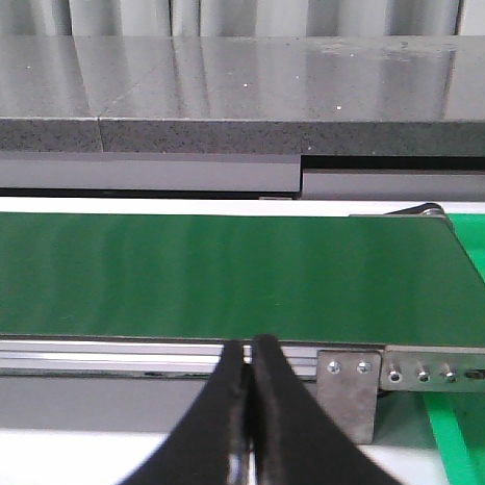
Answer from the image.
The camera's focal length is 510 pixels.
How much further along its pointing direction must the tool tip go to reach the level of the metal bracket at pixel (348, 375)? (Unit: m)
approx. 0.136 m
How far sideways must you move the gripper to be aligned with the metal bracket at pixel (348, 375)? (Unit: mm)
right: 51 mm
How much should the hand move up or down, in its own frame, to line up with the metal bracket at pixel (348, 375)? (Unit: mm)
down: 96 mm
